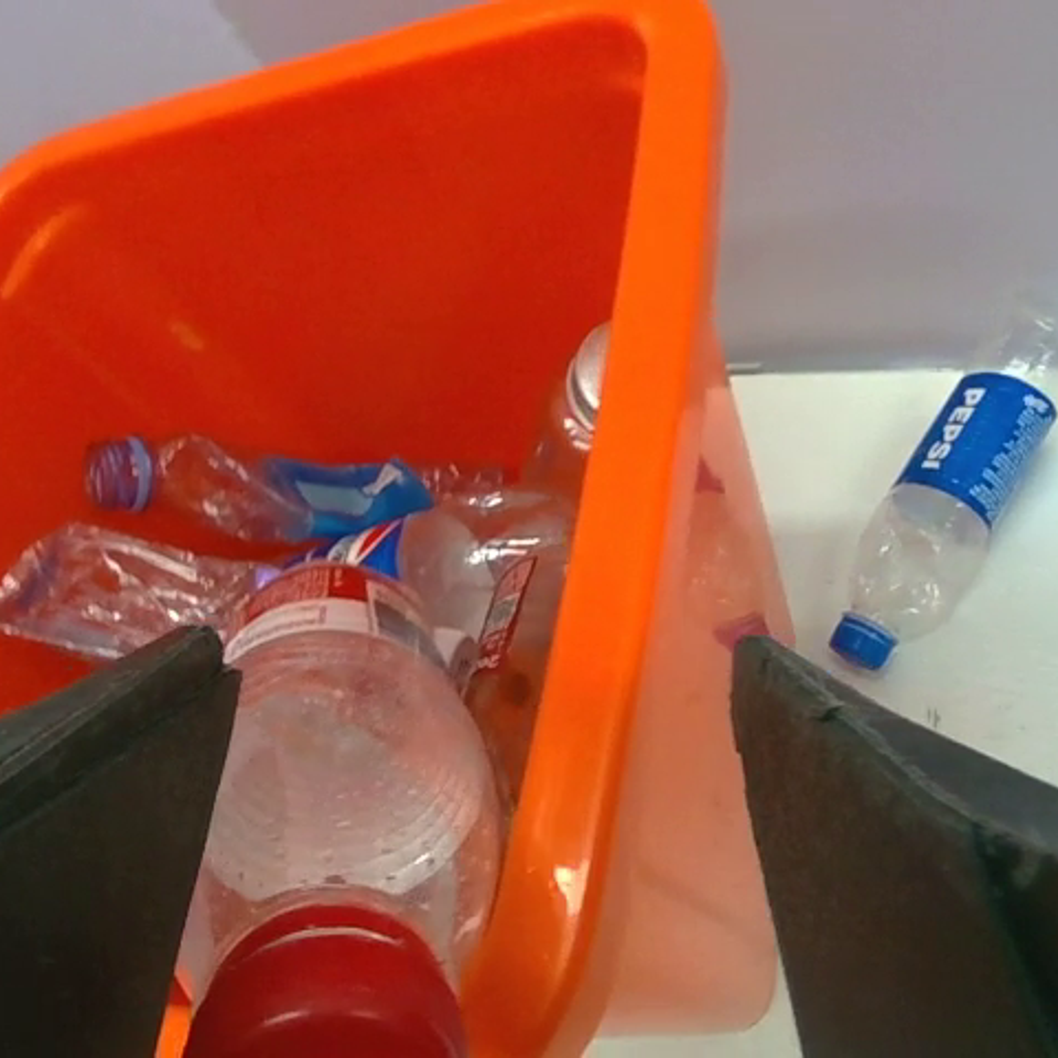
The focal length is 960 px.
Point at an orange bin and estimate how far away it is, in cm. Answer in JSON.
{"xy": [303, 265], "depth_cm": 38.2}
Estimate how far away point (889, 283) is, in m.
0.559
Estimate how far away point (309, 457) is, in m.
0.478
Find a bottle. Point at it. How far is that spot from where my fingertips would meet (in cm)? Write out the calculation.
Where the fingertips would meet: at (475, 649), depth ≈ 14.9 cm
Bottle: at (951, 494), depth ≈ 49.7 cm
Forward = object depth − fingertip depth = 49.7 − 14.9 = 34.8 cm
Right of the fingertips ≈ 23.7 cm
Down from the fingertips ≈ -4.1 cm
Total distance = √(forward² + right² + down²) = √(34.8² + 23.7² + (-4.1)²) = 42.3 cm
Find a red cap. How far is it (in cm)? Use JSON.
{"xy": [329, 986], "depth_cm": 10.2}
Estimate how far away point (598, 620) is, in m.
0.175
